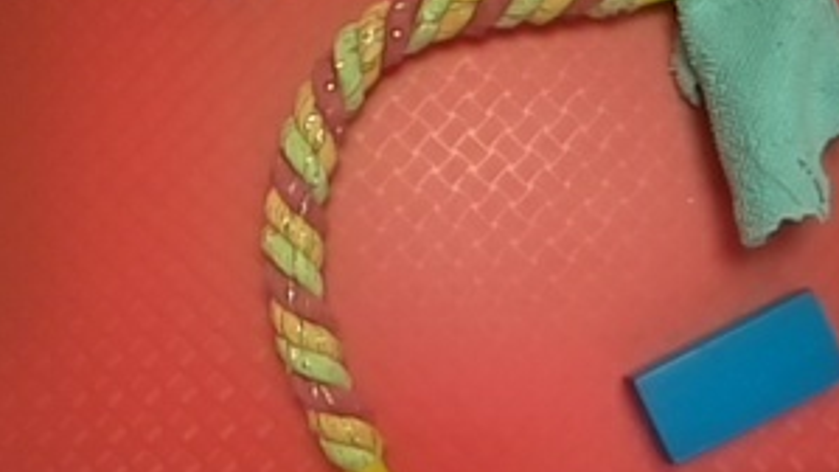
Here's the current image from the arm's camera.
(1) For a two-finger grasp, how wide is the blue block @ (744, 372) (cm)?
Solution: 3.0 cm
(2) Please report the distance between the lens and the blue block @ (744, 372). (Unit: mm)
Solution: 273 mm
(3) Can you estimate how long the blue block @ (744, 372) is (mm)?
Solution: 63 mm
